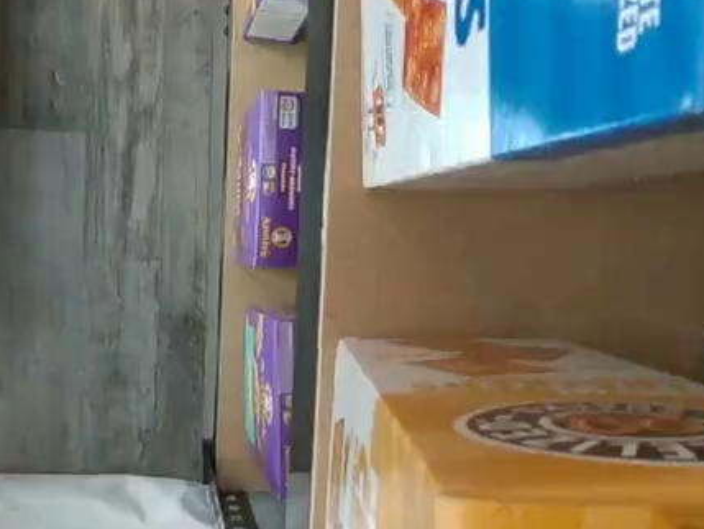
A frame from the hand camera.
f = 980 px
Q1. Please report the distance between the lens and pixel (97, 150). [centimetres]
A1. around 101.4 cm

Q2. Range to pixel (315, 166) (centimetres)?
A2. around 35.8 cm

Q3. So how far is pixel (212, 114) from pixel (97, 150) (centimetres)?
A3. around 12.2 cm

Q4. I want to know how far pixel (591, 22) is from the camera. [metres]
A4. around 0.148 m

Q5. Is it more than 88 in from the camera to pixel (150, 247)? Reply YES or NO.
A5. NO

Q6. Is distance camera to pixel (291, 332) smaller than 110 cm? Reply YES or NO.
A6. YES

